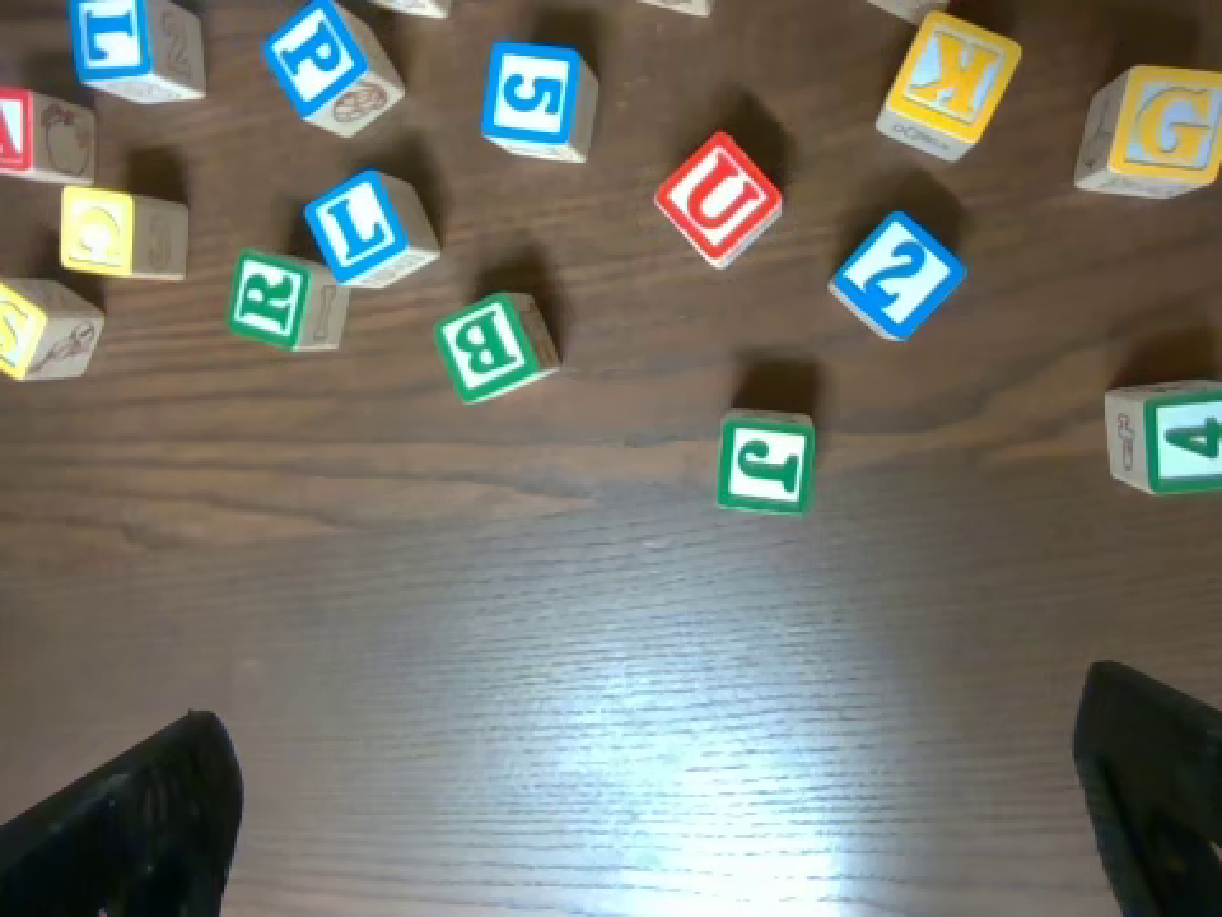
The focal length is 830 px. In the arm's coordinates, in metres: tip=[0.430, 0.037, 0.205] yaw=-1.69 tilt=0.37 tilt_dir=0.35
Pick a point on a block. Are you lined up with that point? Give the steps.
Block: at (1164, 110)
Going straight down, the gripper lands at: (726, 505)
Error right in the picture ≈ 0.124 m
Error up in the picture ≈ 0.120 m
Picture right, in the arm's axes = (cos(yaw), sin(yaw)) = (cos(-1.69), sin(-1.69)) = (-0.119, -0.993)
Picture up, in the arm's axes = (-sin(yaw), cos(yaw)) = (0.993, -0.119)
Move = error right × picture right + error up × picture up = 0.124 × (-0.119, -0.993) + 0.120 × (0.993, -0.119) = (0.104, -0.137) m
New position = tip + move = (0.430, 0.037) + (0.104, -0.137) = (0.534, -0.100) m
Length of the move = √(0.104² + (-0.137)²) = 0.172 m
Lined up (within 0.02 m)? 0.172 ≥ 0.02, so no
